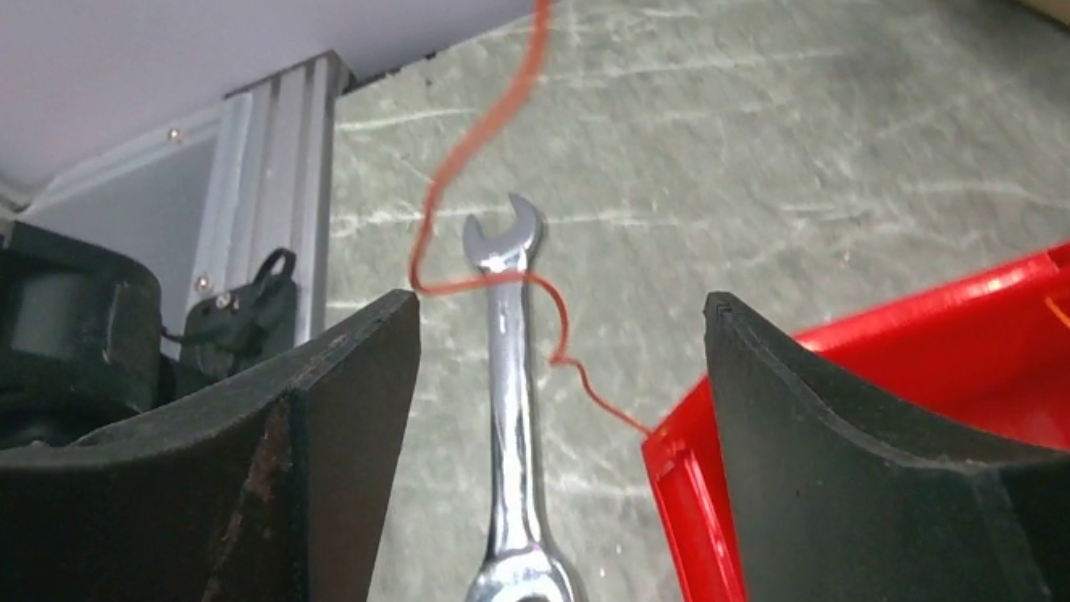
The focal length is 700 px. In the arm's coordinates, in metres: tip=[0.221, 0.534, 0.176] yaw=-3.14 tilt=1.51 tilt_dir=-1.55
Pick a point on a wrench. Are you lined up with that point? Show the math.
Wrench: at (528, 573)
Spot straight below the gripper: (680, 472)
Offset right in the image: about -0.071 m
Offset up in the image: about -0.023 m
Image right, in the arm's axes = (cos(yaw), sin(yaw)) = (cos(-3.14), sin(-3.14)) = (-1.000, -0.002)
Image up, in the arm's axes = (-sin(yaw), cos(yaw)) = (0.002, -1.000)
Move = offset right * image right + offset up * image up = -0.071 * (-1.000, -0.002) + (-0.023) * (0.002, -1.000) = (0.071, 0.023) m
New position = tip + move = (0.221, 0.534) + (0.071, 0.023) = (0.292, 0.557) m
Distance to move = sqrt(0.071^2 + 0.023^2) = 0.075 m
Lined up (within 0.02 m)? 0.075 >= 0.02, so no
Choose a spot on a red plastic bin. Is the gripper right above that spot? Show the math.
Red plastic bin: at (964, 347)
Spot straight below the gripper: (680, 472)
Offset right in the image: about 0.097 m
Offset up in the image: about 0.025 m
Image right, in the arm's axes = (cos(yaw), sin(yaw)) = (cos(-3.14), sin(-3.14)) = (-1.000, -0.002)
Image up, in the arm's axes = (-sin(yaw), cos(yaw)) = (0.002, -1.000)
Move = offset right * image right + offset up * image up = 0.097 * (-1.000, -0.002) + 0.025 * (0.002, -1.000) = (-0.097, -0.025) m
New position = tip + move = (0.221, 0.534) + (-0.097, -0.025) = (0.124, 0.509) m
Distance to move = sqrt((-0.097)^2 + (-0.025)^2) = 0.100 m
Lined up (within 0.02 m)? 0.100 >= 0.02, so no
